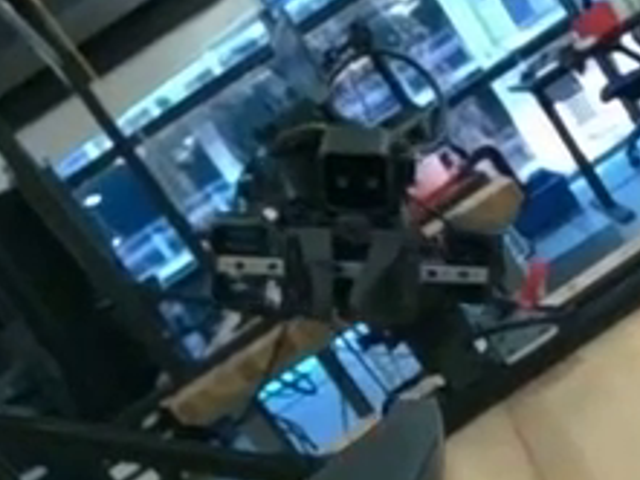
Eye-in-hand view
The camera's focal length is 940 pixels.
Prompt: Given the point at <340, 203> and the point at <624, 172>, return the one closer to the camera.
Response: The point at <340, 203>

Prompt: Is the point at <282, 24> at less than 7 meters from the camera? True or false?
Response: True

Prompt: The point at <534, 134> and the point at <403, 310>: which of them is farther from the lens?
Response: The point at <534, 134>

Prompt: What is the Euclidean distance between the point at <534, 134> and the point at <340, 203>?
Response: Approx. 3.79 meters

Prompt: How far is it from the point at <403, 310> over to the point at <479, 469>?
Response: Approx. 0.15 meters

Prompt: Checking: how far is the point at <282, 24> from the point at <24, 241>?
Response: Approx. 1.68 meters

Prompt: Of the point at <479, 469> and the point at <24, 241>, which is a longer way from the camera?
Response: The point at <24, 241>

